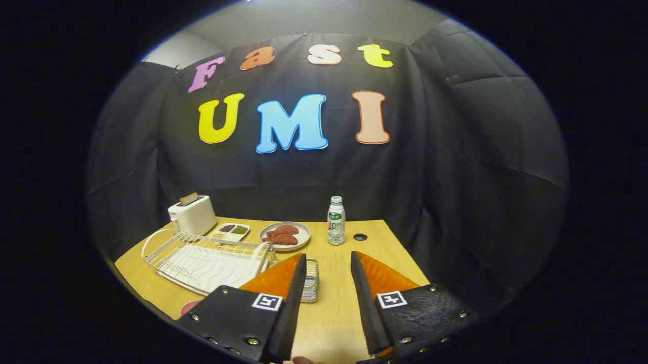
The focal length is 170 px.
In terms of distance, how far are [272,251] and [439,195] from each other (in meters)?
0.737

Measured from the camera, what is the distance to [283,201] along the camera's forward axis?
0.762 m

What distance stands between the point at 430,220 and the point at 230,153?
1.083 metres

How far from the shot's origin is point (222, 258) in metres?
0.420

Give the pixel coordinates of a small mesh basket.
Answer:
(311, 280)

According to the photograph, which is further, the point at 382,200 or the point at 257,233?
the point at 382,200

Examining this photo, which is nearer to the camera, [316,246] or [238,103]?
[316,246]

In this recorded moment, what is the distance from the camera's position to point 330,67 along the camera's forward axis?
606 millimetres

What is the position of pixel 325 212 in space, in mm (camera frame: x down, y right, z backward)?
(126, -17, -771)

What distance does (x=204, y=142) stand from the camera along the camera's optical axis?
680 millimetres

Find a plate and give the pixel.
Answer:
(302, 240)

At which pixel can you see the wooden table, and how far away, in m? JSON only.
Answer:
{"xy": [349, 304], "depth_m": 0.285}

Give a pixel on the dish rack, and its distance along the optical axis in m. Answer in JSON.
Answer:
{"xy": [202, 260], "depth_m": 0.379}

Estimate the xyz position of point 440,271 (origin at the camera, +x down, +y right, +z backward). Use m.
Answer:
(0.466, 0.546, -0.577)

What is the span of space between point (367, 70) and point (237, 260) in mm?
1075

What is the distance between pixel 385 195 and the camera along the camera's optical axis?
0.761 metres

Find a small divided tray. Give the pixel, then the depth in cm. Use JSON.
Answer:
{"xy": [230, 231], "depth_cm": 59.8}

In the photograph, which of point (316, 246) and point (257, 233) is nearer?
point (316, 246)

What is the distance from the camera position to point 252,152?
709 millimetres

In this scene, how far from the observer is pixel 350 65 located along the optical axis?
1.974 feet

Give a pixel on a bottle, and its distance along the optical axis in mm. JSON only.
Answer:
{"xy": [336, 221], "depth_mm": 533}

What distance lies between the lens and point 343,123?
26.38 inches

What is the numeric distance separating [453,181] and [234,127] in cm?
105.7
